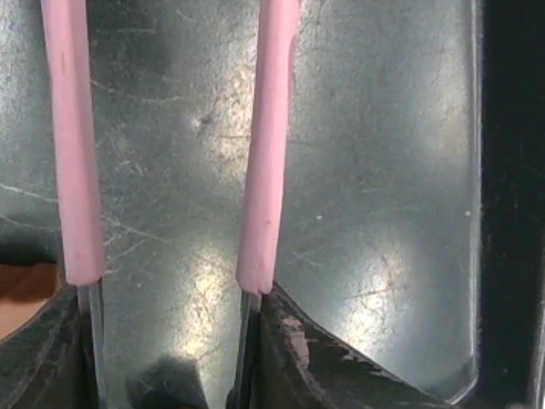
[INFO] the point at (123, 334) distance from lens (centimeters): 22.7
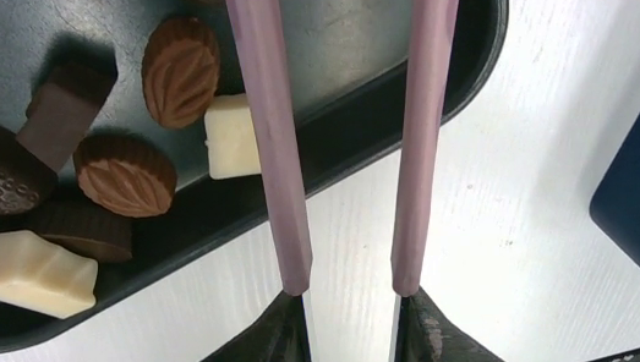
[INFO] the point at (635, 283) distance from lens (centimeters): 33.5
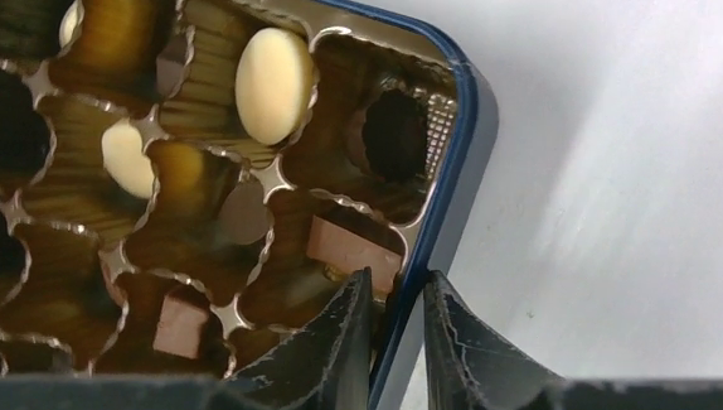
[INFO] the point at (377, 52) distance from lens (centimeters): 15.5
